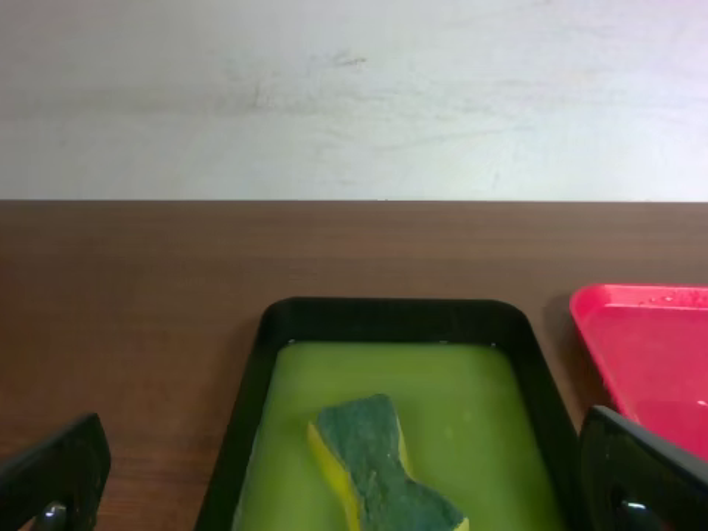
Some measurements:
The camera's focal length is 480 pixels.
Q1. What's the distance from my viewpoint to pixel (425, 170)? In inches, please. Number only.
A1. 23.4

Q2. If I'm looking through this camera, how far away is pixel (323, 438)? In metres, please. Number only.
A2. 0.264

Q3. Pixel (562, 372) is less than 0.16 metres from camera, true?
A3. No

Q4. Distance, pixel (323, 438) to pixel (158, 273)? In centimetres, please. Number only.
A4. 28.3

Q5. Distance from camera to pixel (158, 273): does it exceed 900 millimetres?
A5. No

